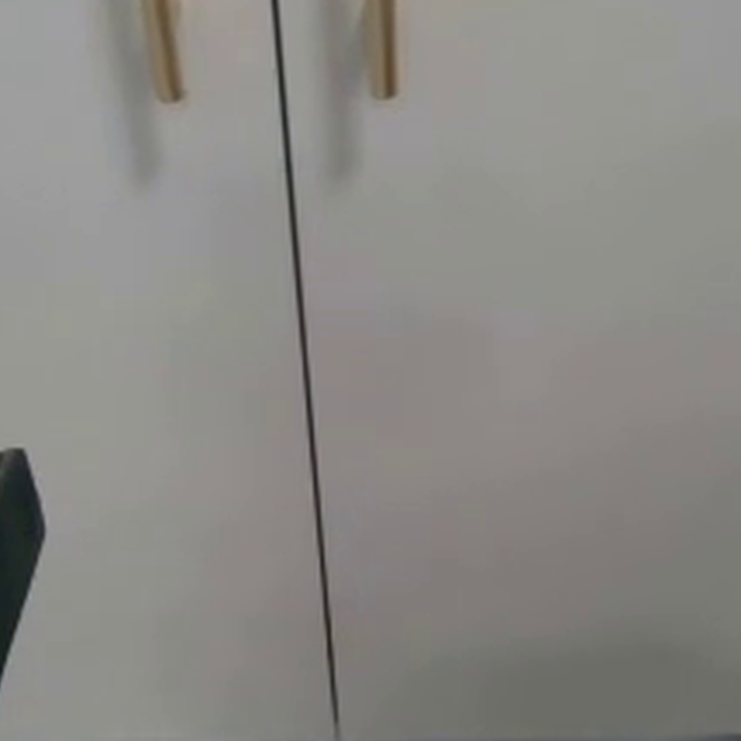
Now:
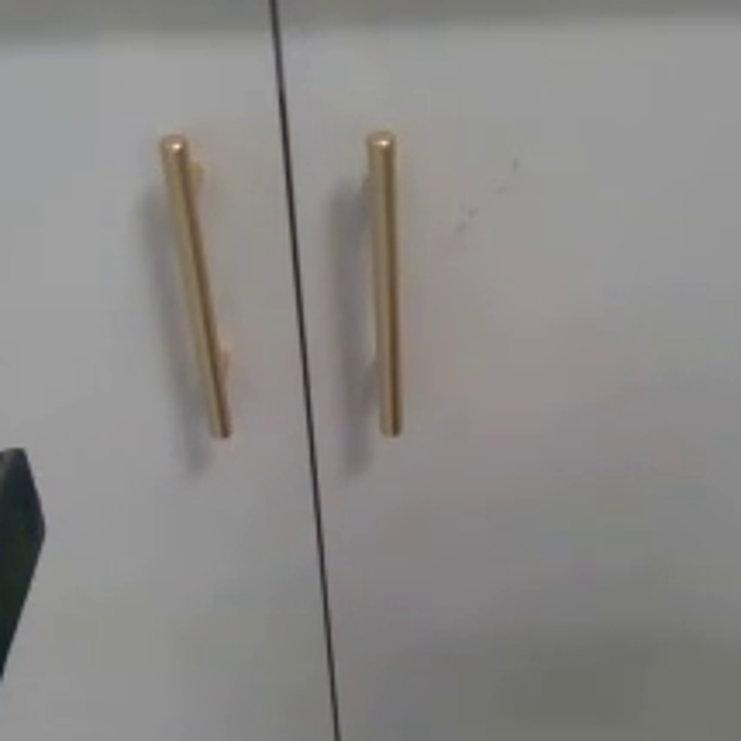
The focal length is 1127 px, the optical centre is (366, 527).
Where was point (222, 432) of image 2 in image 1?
[173, 95]
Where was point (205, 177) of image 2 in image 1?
out of view
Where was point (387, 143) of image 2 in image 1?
out of view
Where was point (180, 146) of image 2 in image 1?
out of view
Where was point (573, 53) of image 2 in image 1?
out of view
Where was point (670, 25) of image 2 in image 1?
out of view
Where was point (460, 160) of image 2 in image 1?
out of view
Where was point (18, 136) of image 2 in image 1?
out of view
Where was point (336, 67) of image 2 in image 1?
out of view
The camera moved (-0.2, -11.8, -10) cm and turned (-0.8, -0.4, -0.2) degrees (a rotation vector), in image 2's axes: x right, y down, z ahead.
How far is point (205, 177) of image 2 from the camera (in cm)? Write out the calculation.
In image 1: out of view, so can't triangulate
Estimated depth: about 44.7 cm
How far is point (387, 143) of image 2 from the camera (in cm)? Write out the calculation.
In image 1: out of view, so can't triangulate
Estimated depth: about 42.1 cm
